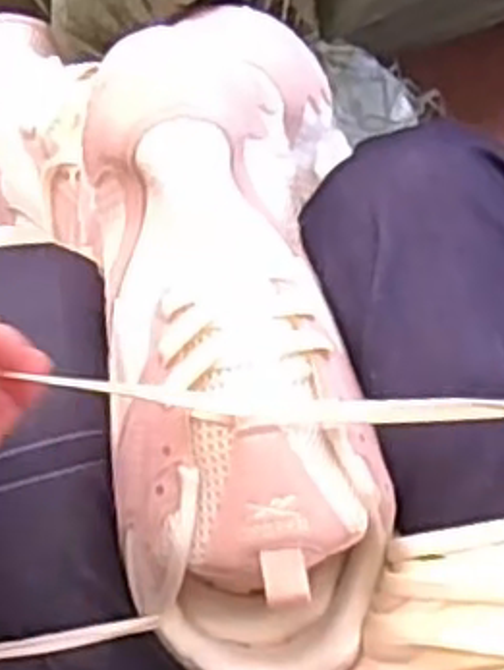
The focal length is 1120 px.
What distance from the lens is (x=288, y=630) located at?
464 mm

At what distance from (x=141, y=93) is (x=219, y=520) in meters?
0.168

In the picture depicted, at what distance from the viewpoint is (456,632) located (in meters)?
0.402

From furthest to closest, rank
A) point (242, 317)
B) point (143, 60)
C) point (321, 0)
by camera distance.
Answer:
point (321, 0), point (143, 60), point (242, 317)

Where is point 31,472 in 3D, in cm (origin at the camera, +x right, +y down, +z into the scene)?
(-8.6, 5.4, 43.3)

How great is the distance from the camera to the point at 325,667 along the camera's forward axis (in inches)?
17.00

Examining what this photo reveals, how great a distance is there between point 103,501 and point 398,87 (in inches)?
13.04

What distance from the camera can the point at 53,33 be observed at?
23.83 inches

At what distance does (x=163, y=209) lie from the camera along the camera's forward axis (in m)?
0.429

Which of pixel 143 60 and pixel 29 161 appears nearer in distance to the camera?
pixel 143 60

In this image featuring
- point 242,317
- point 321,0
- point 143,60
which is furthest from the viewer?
point 321,0

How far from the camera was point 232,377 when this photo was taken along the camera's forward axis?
1.353 feet

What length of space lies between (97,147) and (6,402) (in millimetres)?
117

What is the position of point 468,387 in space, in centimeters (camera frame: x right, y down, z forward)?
(8.1, 2.0, 42.2)

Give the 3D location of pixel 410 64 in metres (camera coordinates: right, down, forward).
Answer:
(0.124, -0.211, 0.895)

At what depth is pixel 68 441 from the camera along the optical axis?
0.443 meters

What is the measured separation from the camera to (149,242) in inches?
17.17

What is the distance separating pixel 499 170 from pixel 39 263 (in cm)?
19.5

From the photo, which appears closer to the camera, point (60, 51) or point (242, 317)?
point (242, 317)

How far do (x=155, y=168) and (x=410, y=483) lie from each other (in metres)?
0.155

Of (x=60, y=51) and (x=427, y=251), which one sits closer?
(x=427, y=251)

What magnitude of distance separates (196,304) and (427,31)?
40.0cm

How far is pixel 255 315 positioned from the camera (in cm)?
41.6
